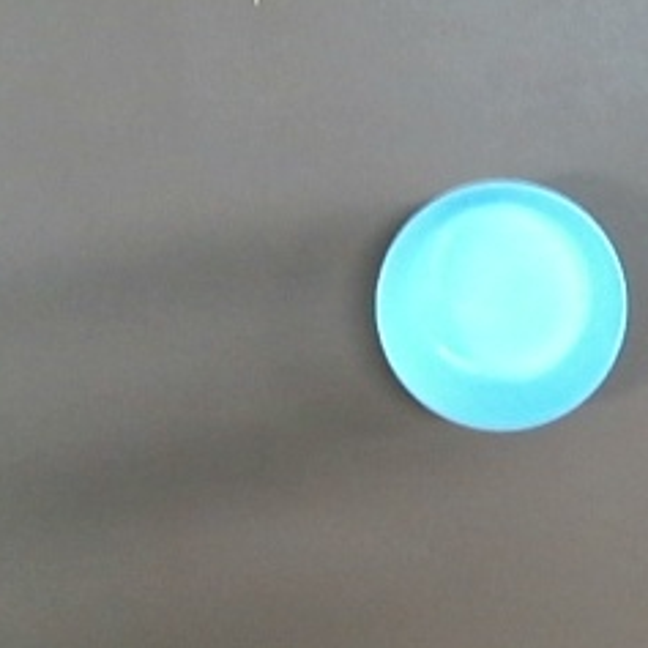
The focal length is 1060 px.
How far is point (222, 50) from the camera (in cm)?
52.8
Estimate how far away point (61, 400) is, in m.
0.562
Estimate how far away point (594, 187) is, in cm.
53.9
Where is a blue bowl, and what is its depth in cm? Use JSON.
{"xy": [501, 288], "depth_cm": 54.5}
